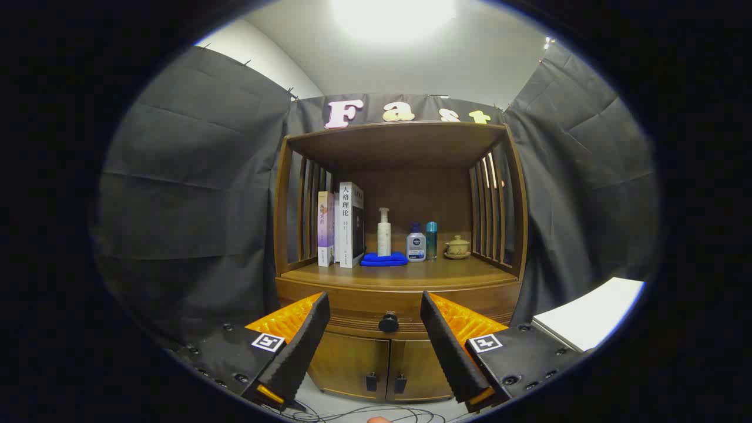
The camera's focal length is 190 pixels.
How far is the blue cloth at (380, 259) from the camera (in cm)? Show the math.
True size ≈ 12.6 cm
Edges: (361, 260), (406, 258)
Size in pixels = √((406 - 361)² + (260 - 258)²) = 45 px
Depth = focal length · true size / size in pixels = 190 · 12.6 / 45 = 53.2 cm
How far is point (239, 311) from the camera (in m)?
0.618
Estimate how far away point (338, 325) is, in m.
0.341
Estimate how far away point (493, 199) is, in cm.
46.3
